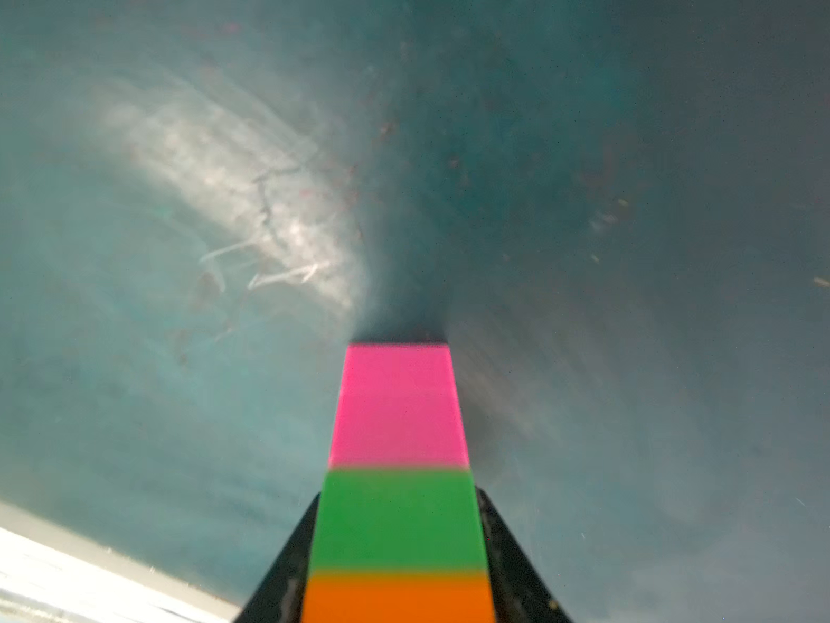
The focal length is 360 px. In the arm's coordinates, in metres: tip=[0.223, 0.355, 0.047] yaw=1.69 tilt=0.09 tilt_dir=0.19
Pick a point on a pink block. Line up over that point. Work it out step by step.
Pink block: pixel (399, 426)
Spot straight below the gripper: (387, 407)
Error right in the image ≈ 0.003 m
Error up in the image ≈ 0.026 m (measured in the arm's xy plane; from this camera angle, the point appears below the landing spot)
Image right, in the arm's axes = (cos(yaw), sin(yaw)) = (cos(1.69), sin(1.69)) = (-0.119, 0.993)
Image up, in the arm's axes = (-sin(yaw), cos(yaw)) = (-0.993, -0.119)
Move = error right · image right + error up · image up = 0.003 · (-0.119, 0.993) + 0.026 · (-0.993, -0.119) = (-0.026, 0.000) m
Goal = tip + move = (0.223, 0.355) + (-0.026, 0.000) = (0.197, 0.355) m
Distance to move = √((-0.026)² + 0.000²) = 0.026 m
Lined up already (within 0.02 m)? 0.026 ≥ 0.02, so no
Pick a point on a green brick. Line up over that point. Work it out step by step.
Green brick: pixel (395, 520)
Spot straight below the gripper: (387, 407)
Error right in the image ≈ 0.002 m
Error up in the image ≈ 0.024 m (measured in the arm's xy plane; from this camera angle, the point appears below the landing spot)
Image right, in the arm's axes = (cos(yaw), sin(yaw)) = (cos(1.69), sin(1.69)) = (-0.119, 0.993)
Image up, in the arm's axes = (-sin(yaw), cos(yaw)) = (-0.993, -0.119)
Move = error right · image right + error up · image up = 0.002 · (-0.119, 0.993) + 0.024 · (-0.993, -0.119) = (-0.024, -0.001) m
Goal = tip + move = (0.223, 0.355) + (-0.024, -0.001) = (0.199, 0.354) m
Distance to move = √((-0.024)² + (-0.001)²) = 0.024 m
Lined up already (within 0.02 m)? 0.024 ≥ 0.02, so no
